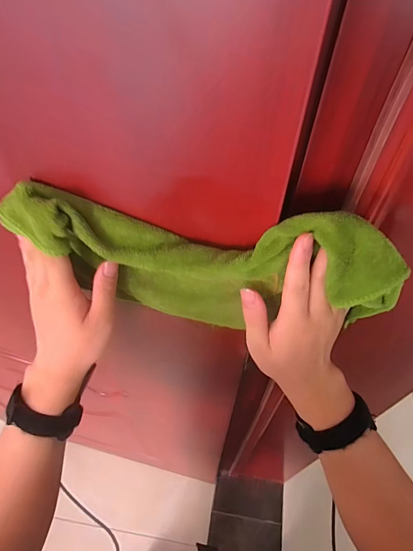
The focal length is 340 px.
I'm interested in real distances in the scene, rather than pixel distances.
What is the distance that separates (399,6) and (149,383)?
1087mm

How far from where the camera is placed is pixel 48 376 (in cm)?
31.6

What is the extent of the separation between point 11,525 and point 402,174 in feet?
1.461

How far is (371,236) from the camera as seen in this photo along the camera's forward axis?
8.98 inches

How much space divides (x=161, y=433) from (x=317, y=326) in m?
0.985

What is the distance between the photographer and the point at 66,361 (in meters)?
0.311

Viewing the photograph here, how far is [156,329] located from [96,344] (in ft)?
2.628

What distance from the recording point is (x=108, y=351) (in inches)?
41.50

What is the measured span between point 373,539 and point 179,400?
0.863 m

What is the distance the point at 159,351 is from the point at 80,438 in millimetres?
338

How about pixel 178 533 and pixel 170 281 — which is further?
pixel 178 533

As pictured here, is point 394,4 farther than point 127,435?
No

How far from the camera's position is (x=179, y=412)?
112.5 cm

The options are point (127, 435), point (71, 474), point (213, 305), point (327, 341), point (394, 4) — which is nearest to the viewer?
point (394, 4)

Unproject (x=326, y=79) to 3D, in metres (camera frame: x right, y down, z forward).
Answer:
(0.074, -0.121, 0.215)

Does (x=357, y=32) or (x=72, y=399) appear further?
(x=72, y=399)

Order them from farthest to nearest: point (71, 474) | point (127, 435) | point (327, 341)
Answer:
point (71, 474) → point (127, 435) → point (327, 341)

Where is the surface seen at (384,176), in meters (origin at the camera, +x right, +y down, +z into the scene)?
(0.128, -0.071, 0.247)

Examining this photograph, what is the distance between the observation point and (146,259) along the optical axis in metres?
0.266

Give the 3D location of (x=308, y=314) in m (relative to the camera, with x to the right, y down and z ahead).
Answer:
(0.081, 0.032, 0.274)

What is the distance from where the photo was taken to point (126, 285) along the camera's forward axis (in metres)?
0.324

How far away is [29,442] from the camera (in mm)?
311

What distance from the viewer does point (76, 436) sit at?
3.325 ft
